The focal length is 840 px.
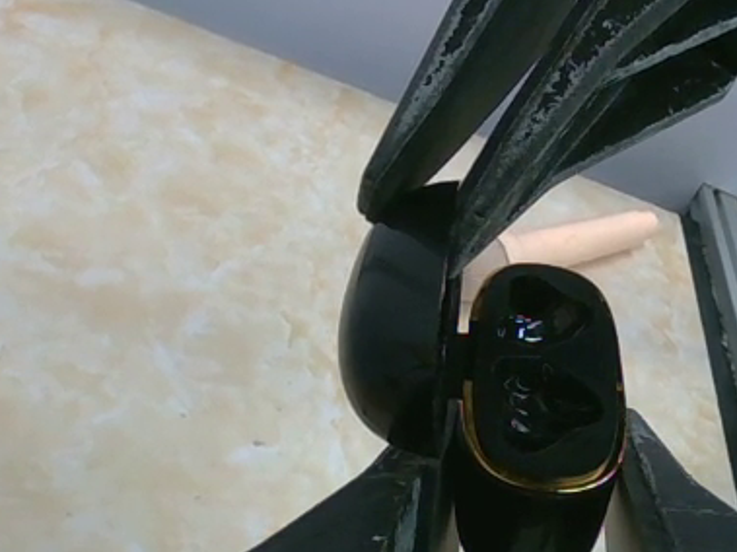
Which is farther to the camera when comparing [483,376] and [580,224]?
[580,224]

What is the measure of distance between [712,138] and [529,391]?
73.9 centimetres

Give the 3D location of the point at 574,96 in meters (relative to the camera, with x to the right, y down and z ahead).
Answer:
(0.031, -0.027, 0.122)

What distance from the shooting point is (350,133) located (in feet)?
2.229

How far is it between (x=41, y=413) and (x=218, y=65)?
34.9cm

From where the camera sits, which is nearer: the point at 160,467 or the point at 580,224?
the point at 160,467

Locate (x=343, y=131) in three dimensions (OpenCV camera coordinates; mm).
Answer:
(-16, -112, 678)

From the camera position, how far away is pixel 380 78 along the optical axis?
79.4 cm

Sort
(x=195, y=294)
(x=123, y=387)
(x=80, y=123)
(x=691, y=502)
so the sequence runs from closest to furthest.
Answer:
1. (x=691, y=502)
2. (x=123, y=387)
3. (x=195, y=294)
4. (x=80, y=123)

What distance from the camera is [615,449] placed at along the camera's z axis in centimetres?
11.2

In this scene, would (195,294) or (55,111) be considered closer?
(195,294)

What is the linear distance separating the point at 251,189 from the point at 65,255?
13.5 centimetres

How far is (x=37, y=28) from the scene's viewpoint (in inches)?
25.62

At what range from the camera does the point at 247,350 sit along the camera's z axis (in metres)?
0.489

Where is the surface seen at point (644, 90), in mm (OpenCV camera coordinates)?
(52, -35, 155)

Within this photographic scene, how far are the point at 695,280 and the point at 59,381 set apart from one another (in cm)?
50.8

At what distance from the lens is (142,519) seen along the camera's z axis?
40.0 centimetres

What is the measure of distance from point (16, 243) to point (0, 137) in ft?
0.300

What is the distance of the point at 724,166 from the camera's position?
792mm

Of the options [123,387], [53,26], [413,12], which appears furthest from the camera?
[413,12]

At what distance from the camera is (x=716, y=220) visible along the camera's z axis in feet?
2.503

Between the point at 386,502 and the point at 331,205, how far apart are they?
513 mm

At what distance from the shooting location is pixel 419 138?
0.126m
